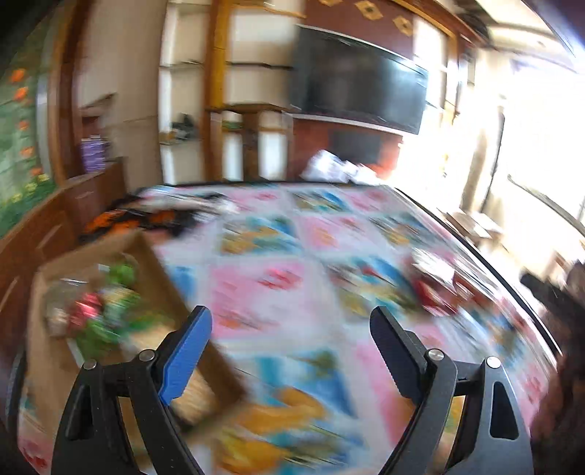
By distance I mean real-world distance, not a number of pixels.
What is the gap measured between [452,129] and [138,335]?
271.7 centimetres

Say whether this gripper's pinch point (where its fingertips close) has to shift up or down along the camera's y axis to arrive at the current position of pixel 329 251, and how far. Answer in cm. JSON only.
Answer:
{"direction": "up", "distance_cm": 2.7}

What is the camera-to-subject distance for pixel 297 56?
3.441 ft

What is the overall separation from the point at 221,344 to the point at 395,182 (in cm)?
215.9

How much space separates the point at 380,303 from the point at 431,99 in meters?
2.317

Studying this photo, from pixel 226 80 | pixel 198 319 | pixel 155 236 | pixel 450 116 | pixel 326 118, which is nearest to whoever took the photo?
pixel 198 319

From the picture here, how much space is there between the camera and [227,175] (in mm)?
1484

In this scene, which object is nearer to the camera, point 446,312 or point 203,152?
point 446,312

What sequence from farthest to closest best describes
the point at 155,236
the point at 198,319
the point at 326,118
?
the point at 326,118 > the point at 155,236 > the point at 198,319

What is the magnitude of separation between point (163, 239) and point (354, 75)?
63.30 inches

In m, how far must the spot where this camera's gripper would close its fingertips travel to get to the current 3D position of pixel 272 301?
0.134

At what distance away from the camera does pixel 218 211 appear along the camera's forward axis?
1.363 feet

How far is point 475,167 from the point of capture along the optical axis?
1996mm

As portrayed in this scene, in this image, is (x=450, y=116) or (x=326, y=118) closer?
(x=326, y=118)

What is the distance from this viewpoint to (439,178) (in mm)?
1946

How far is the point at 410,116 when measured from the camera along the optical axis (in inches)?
57.77

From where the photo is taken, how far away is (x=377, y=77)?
1.232 m

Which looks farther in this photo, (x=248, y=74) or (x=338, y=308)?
(x=248, y=74)

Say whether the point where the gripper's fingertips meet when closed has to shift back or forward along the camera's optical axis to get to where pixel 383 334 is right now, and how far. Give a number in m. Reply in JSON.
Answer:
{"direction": "back", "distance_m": 0.039}

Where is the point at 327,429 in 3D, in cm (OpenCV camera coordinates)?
(3.0, 15.2, 13.8)

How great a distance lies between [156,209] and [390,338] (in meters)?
0.424

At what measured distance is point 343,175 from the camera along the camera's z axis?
4.775ft

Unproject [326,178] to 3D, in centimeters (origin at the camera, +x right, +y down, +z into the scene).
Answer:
(23.3, -44.6, 143.1)

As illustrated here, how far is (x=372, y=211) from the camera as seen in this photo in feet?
1.662

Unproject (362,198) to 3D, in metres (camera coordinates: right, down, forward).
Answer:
(0.191, -0.128, 0.573)

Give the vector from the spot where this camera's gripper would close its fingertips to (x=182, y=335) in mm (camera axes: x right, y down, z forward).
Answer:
(-46, 3, -49)

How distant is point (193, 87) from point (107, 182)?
820mm
